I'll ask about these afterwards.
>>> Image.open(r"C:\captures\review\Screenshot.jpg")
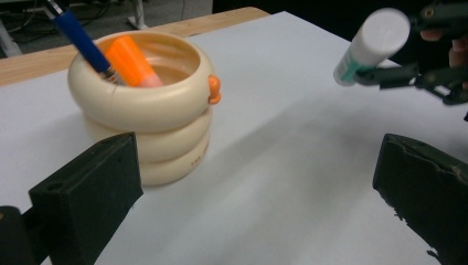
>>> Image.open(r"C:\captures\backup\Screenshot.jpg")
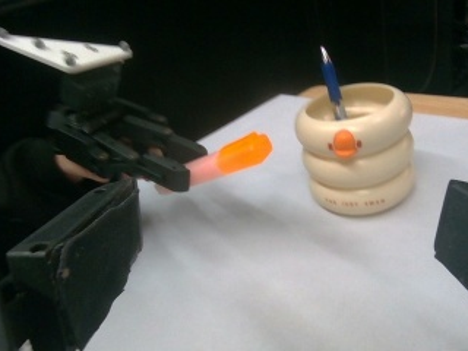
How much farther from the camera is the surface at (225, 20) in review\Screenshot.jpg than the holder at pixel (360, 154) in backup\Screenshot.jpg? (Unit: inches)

11.3 inches

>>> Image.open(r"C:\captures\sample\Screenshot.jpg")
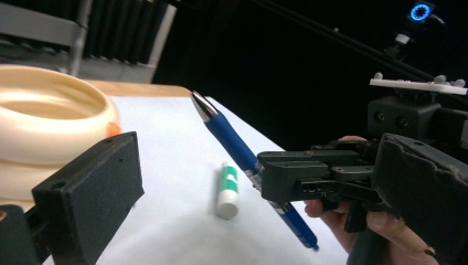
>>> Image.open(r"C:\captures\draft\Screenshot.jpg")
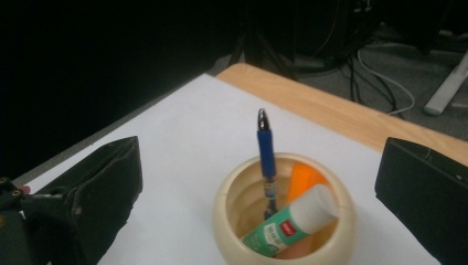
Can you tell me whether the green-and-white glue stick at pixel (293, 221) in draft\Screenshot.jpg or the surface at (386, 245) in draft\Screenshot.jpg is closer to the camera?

the green-and-white glue stick at pixel (293, 221) in draft\Screenshot.jpg

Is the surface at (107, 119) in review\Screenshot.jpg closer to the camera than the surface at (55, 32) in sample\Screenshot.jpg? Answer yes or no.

yes

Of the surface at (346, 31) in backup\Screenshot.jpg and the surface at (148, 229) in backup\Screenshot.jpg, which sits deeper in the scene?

the surface at (346, 31) in backup\Screenshot.jpg

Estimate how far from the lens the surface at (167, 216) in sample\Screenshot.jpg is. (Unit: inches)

10.1 inches

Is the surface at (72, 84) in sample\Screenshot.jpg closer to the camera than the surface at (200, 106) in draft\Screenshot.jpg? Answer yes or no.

yes

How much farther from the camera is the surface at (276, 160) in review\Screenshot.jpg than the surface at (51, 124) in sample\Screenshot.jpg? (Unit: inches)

4.1 inches

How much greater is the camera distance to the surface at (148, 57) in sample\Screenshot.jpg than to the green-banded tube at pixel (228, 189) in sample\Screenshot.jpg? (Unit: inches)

87.5 inches

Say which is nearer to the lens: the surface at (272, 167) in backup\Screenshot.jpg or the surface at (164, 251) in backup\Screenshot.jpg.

the surface at (164, 251) in backup\Screenshot.jpg

